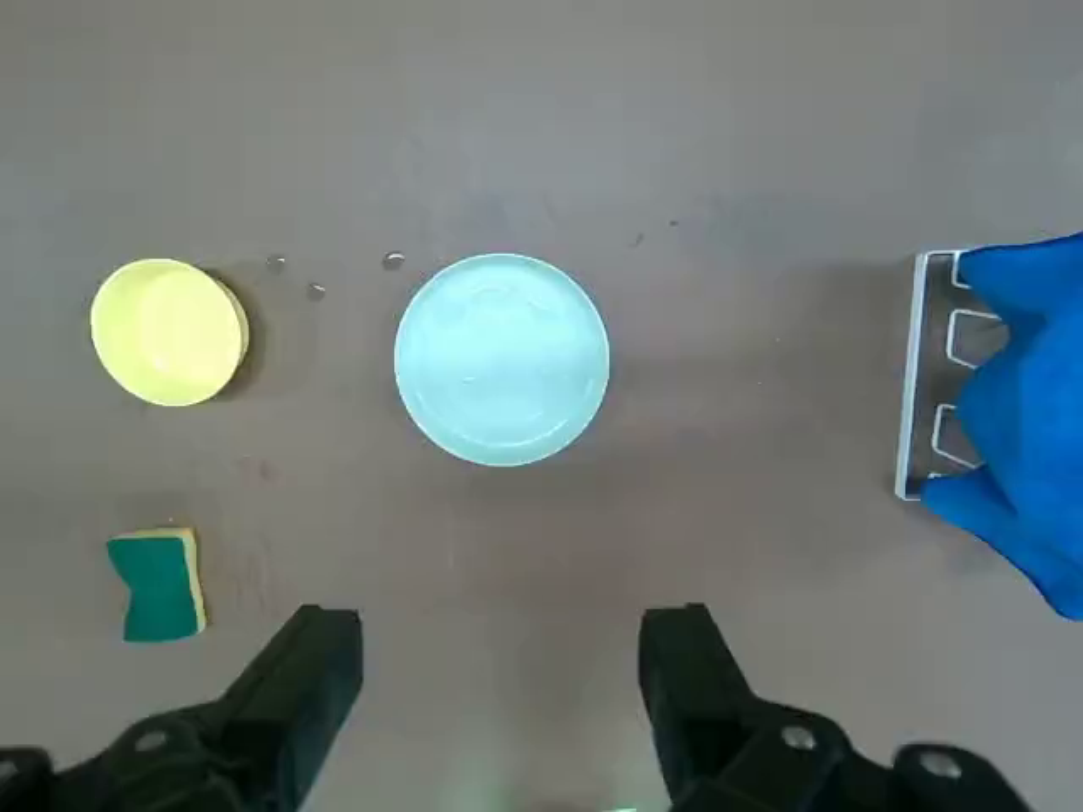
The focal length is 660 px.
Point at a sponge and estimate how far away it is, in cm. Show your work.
Position in the image: (158, 584)
Opposite edges: (128, 589), (200, 580)
Apparent span = sqrt((200 - 128)**2 + (589 - 580)**2) = 73 px
Actual span ~ 6.5 cm
Distance = focal length * actual span / apparent span = 660 * 6.5 / 73 = 58.8 cm
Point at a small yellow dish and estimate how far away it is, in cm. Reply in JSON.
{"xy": [166, 330], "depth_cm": 55.6}
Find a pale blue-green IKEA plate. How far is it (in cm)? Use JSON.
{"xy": [503, 356], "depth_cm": 57.5}
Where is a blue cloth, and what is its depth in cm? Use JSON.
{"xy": [1016, 408], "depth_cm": 45.1}
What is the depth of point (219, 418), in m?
0.584
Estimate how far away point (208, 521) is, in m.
0.605
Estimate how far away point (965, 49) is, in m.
0.531
